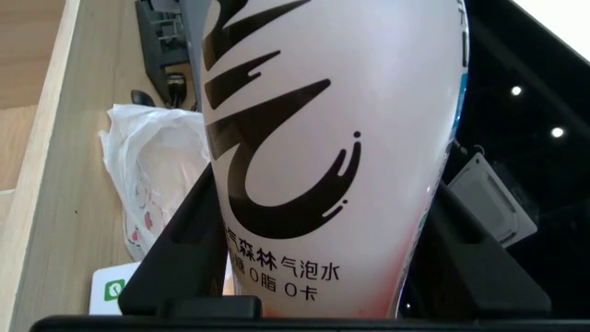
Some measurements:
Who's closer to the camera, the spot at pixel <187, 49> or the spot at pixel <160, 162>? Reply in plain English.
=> Comparing the spot at pixel <187, 49> with the spot at pixel <160, 162>, the nearer to the camera is the spot at pixel <160, 162>.
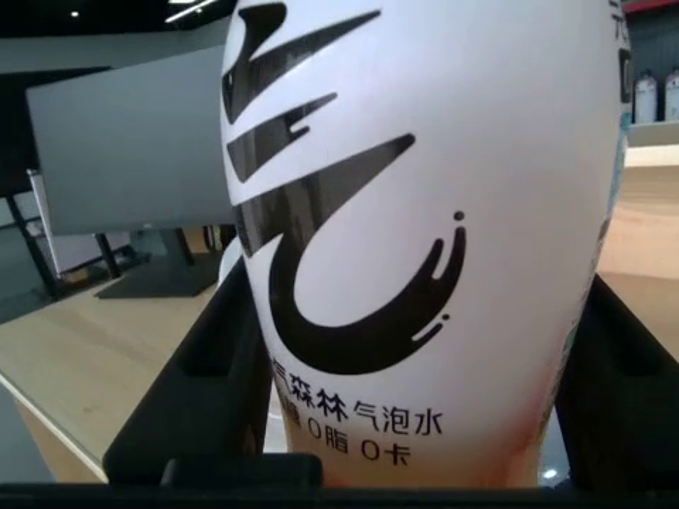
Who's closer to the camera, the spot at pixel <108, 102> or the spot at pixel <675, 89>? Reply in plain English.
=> Comparing the spot at pixel <108, 102> with the spot at pixel <675, 89>, the nearer to the camera is the spot at pixel <108, 102>.
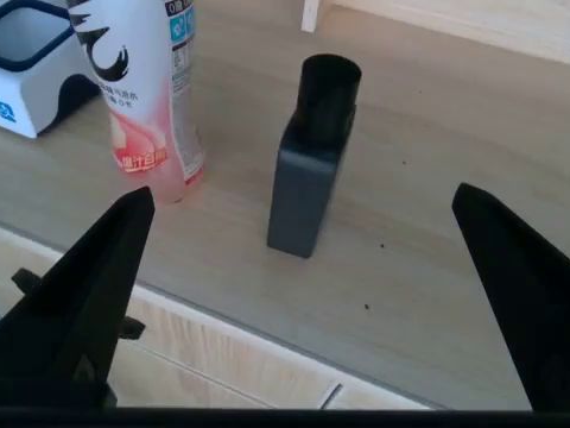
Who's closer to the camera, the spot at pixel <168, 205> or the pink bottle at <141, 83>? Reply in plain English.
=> Comparing the spot at pixel <168, 205> with the pink bottle at <141, 83>, the nearer to the camera is the pink bottle at <141, 83>.
